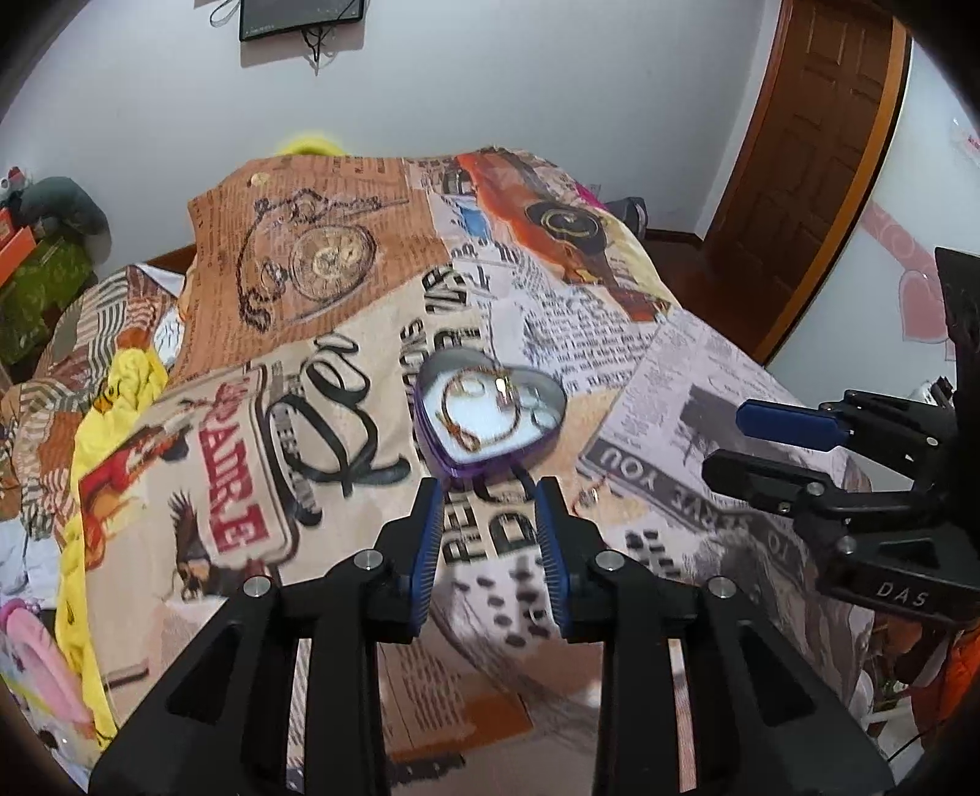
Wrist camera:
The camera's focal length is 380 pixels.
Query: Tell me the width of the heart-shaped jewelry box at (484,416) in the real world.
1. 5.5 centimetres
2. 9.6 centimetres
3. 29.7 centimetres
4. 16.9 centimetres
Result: 2
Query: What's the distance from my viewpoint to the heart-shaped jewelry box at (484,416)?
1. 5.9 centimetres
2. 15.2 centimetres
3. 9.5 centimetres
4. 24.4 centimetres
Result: 4
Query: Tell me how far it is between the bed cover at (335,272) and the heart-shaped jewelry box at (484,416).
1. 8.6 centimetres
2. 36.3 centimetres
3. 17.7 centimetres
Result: 2
